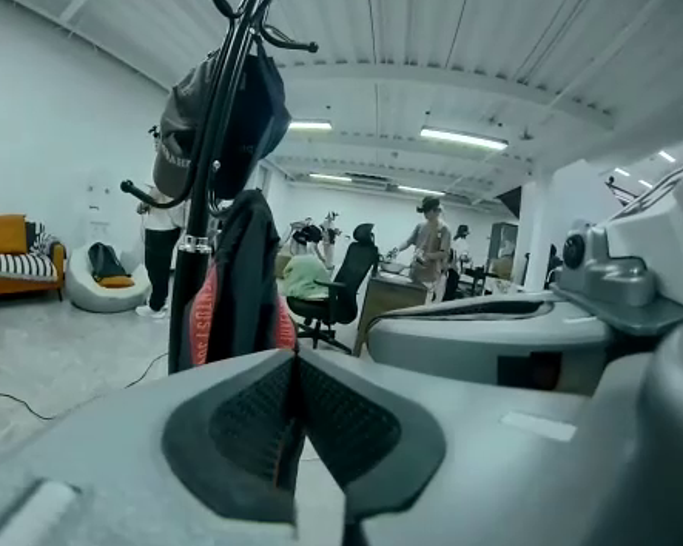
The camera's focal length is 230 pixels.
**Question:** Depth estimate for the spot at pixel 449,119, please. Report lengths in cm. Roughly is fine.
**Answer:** Roughly 275 cm from the viewpoint.

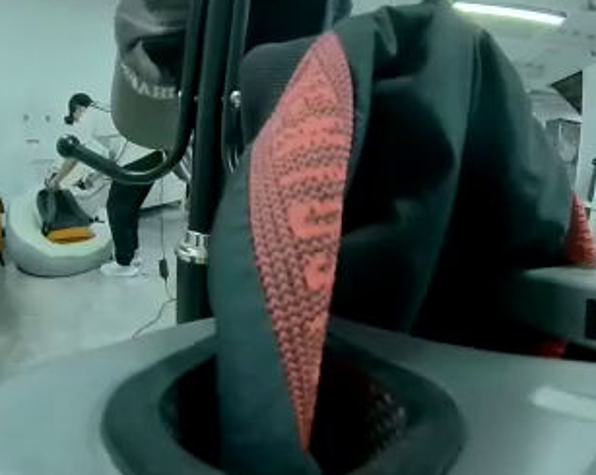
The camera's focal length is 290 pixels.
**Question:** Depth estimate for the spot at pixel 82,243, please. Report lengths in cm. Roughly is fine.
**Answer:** Roughly 188 cm from the viewpoint.

